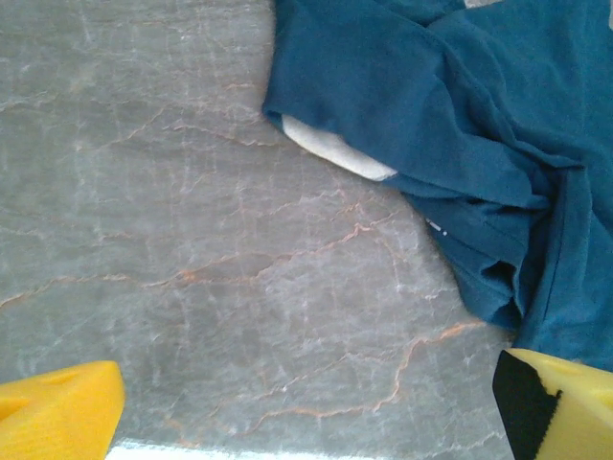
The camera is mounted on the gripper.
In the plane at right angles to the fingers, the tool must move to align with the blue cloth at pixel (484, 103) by 12.7 centimetres to the right and 3.8 centimetres up.
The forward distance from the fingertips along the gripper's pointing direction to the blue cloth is 21.6 centimetres.
